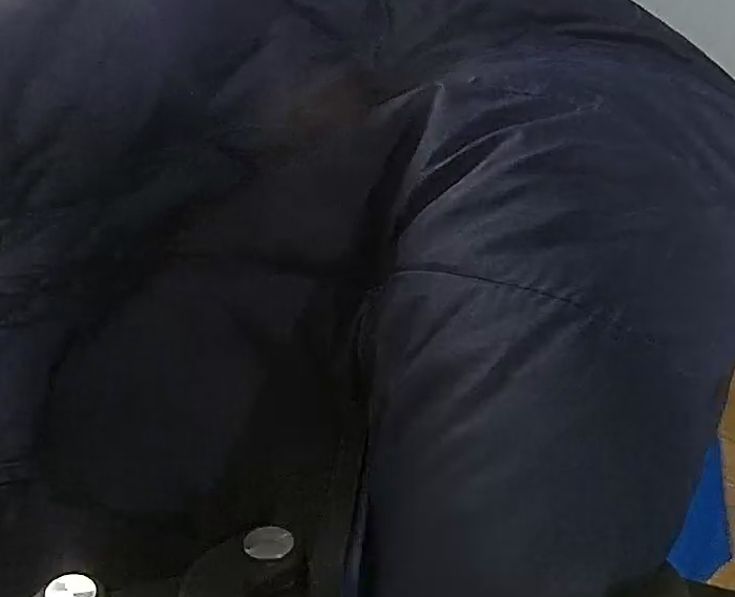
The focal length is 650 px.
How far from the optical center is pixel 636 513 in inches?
2.97

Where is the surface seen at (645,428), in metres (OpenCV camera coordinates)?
(0.037, 0.018, 0.081)

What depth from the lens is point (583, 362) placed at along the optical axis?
8.4 centimetres

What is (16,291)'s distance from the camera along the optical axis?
0.430ft

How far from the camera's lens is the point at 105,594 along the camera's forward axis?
0.227 feet

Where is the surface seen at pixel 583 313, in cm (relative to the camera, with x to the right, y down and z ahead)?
(3.0, 0.2, 8.8)

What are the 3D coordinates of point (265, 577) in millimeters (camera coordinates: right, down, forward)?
(-13, 34, 74)

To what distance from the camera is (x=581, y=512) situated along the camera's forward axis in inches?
2.93

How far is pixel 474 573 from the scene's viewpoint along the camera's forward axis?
74 millimetres

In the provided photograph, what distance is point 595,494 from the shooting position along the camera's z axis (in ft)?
0.25

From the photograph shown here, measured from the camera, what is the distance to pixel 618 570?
0.07m

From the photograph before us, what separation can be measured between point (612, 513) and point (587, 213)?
46 mm

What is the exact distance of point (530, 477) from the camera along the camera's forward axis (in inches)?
3.05
